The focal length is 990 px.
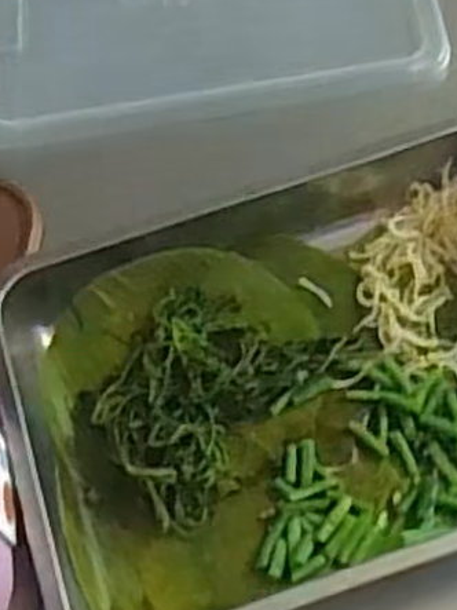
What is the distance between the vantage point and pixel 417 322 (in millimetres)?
683

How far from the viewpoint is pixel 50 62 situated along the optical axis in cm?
85.8

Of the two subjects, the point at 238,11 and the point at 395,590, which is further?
the point at 238,11

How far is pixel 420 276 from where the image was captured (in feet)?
2.302

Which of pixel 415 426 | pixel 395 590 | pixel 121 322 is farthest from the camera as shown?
pixel 121 322

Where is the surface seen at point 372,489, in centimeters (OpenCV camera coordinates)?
(9.2, 11.8, 62.6)

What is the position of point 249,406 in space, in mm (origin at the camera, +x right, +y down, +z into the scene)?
(14, 68, 657)

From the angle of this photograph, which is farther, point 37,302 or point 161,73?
point 161,73

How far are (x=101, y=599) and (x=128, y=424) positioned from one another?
113 mm

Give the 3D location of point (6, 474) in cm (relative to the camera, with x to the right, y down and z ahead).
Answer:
(-13.2, 10.1, 59.8)

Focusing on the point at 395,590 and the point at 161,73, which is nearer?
the point at 395,590

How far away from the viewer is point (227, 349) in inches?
26.82

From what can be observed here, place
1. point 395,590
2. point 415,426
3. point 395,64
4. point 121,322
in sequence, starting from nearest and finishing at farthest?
1. point 395,590
2. point 415,426
3. point 121,322
4. point 395,64

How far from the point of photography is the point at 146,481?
0.634 metres

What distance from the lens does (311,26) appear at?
84.3 centimetres

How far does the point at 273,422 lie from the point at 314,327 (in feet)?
0.259

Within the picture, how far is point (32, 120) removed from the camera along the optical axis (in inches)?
32.90

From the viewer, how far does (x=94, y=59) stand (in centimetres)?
85.8

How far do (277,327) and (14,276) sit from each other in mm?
182

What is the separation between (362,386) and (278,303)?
0.301ft

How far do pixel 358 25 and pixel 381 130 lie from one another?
0.109 meters

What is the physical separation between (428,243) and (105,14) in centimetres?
36.2

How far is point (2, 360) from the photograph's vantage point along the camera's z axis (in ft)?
2.142
